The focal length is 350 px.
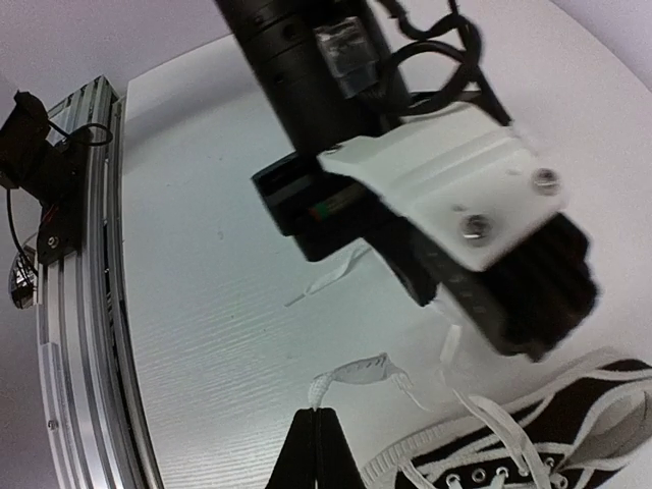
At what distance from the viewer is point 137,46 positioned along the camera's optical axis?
409 millimetres

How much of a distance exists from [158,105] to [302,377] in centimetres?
38.2

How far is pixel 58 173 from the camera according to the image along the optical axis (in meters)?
0.32

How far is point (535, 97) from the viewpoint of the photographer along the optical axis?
0.32 m

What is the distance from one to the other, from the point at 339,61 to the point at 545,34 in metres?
0.47

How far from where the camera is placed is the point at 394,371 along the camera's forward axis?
0.24 meters

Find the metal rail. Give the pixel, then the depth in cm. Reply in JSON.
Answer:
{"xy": [71, 259], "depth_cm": 31.7}

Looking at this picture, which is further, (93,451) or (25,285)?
(25,285)

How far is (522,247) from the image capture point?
2.79 inches

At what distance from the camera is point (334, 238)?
0.428 feet

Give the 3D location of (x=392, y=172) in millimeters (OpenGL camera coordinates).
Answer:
(20, 19, -92)

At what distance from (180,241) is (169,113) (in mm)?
190

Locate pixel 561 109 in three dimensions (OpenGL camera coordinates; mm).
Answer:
(274, 153, -309)

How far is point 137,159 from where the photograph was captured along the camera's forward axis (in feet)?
1.22

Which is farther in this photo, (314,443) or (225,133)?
(225,133)

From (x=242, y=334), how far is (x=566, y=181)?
12.85 inches

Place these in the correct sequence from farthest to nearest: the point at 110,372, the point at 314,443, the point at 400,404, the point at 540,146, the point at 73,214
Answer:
the point at 73,214
the point at 540,146
the point at 110,372
the point at 400,404
the point at 314,443

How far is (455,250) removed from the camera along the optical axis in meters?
0.08
